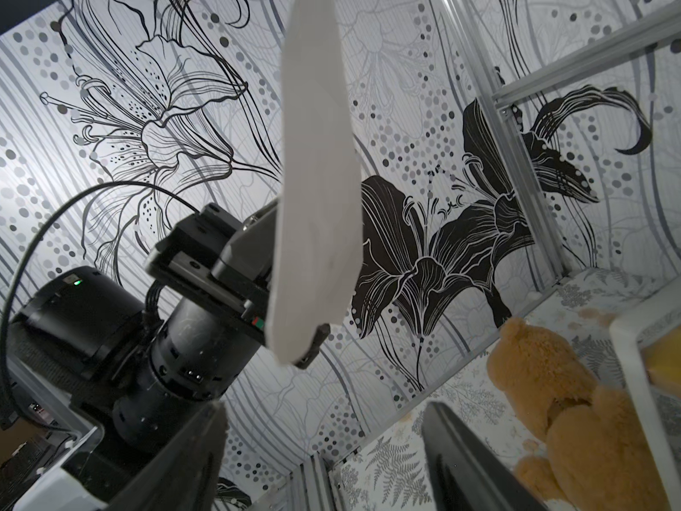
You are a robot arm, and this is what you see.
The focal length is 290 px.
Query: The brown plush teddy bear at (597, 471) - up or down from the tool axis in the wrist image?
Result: Per the wrist feed, pointing the jaws at the brown plush teddy bear at (597, 471) needs a move down.
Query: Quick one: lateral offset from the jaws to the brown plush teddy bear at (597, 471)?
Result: Relative to the jaws, the side-to-side position of the brown plush teddy bear at (597, 471) is 11.8 inches right.
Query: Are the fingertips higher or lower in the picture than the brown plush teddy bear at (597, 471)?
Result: In the picture, the fingertips appear higher than the brown plush teddy bear at (597, 471).
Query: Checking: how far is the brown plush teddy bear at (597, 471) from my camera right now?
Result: The brown plush teddy bear at (597, 471) sits 12.4 inches from the camera.
